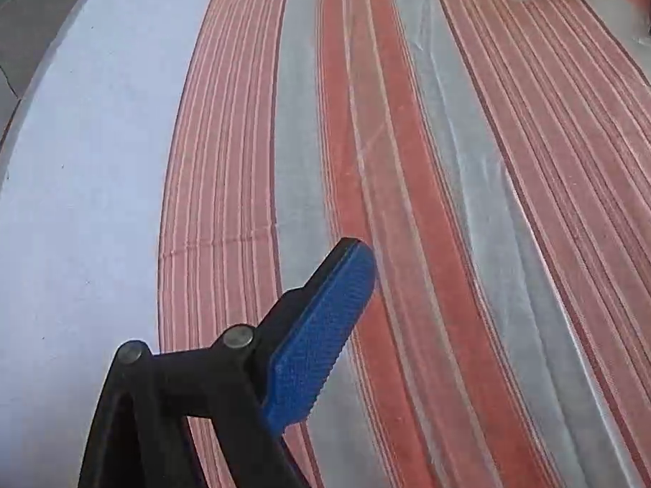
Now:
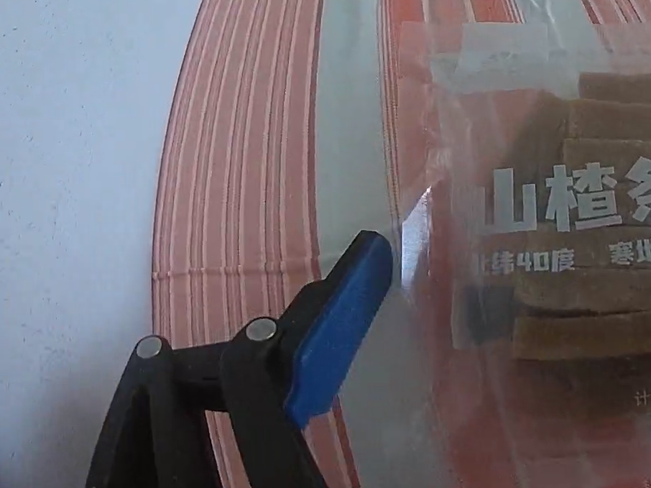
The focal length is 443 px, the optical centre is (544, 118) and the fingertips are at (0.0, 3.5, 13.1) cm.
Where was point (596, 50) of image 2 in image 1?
[462, 74]
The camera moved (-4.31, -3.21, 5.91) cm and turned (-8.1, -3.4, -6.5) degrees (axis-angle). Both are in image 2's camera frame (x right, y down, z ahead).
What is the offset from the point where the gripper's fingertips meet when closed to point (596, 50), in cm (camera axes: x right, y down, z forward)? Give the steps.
Match in image 1: (462, 74)
Lens distortion: small
Without the rotation = (462, 74) rotated by (8.1, 3.4, 6.5) degrees = (496, 2)
Parallax in x = 496 - 596 = -100 px
Pixels from centre = 496 - 544 = -48 px
Depth = (focal length * move right - pixels from centre * move ahead) / parallax = (443 * (-4.31) - (-48) * 5.91) / (-100) = (-1909.33 - (-283.68)) / (-100) = -1625.65 / (-100) = 16.3 cm
Right of the camera = (x - centre x) * depth / focal length = (596 - 544) * 16.3 / 443 = 1.9 cm
Down from the camera = (y - centre y) * depth / focal length = (50 - 118) * 16.3 / 443 = -2.5 cm
From the fingertips = (right, down, depth) - fingertips = (1.9, -2.5, 16.3) - (0.0, 3.5, 13.1) = (1.9, -6.0, 3.2) cm
Would closing now pinch that exact spot? no
